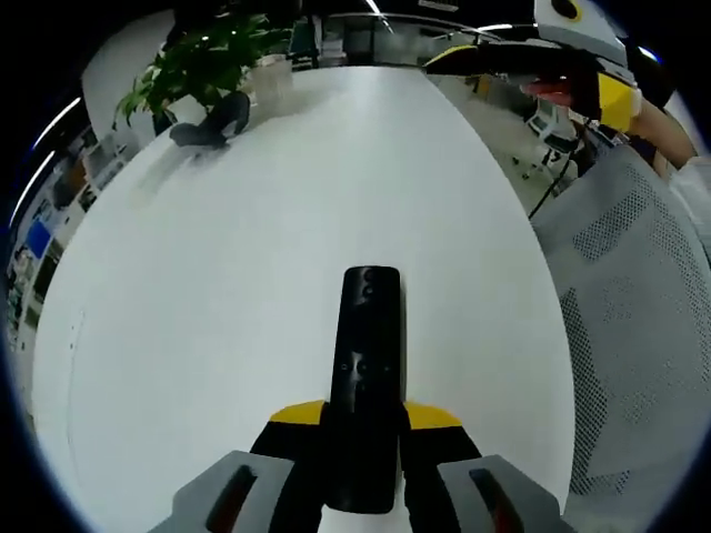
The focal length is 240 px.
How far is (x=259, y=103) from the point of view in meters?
0.334

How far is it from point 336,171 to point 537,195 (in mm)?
2077

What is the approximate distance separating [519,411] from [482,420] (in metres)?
0.030

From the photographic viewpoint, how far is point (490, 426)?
0.115m

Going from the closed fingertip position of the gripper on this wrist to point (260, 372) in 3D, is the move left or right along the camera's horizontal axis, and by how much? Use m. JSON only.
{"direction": "left", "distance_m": 0.066}

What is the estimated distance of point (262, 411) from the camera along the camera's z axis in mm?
120

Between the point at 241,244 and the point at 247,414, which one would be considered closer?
the point at 247,414

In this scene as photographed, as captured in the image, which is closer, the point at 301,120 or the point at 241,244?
the point at 241,244

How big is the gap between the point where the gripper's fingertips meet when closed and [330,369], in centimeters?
2.3

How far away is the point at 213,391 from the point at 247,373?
3.1 cm

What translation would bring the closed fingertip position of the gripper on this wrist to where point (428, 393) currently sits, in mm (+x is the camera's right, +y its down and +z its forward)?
(39, 14, 4)

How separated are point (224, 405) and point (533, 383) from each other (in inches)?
8.35

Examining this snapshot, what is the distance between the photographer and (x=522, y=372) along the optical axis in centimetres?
13.1

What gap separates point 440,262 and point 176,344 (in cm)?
22.3

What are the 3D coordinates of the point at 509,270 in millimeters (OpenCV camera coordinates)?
(120, -13, 174)

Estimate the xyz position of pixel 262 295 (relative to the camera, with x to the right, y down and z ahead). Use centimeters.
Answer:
(-7.7, 0.7, 16.1)

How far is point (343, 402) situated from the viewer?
0.107 metres

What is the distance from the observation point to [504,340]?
0.144 metres

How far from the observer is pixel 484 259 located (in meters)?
0.179

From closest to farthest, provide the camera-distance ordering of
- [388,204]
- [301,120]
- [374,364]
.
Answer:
[374,364], [388,204], [301,120]

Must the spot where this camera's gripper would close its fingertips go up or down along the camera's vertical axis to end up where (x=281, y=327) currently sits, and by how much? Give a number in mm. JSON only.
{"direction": "up", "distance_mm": 23}

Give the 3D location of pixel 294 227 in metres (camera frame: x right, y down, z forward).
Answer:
(-0.064, -0.052, 0.195)

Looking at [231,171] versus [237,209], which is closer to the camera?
[237,209]

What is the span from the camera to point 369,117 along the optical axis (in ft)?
1.109

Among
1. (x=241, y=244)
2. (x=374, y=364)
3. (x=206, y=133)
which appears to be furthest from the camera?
(x=206, y=133)

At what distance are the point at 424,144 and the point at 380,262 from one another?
0.221 meters

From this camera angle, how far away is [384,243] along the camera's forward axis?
18.5 cm
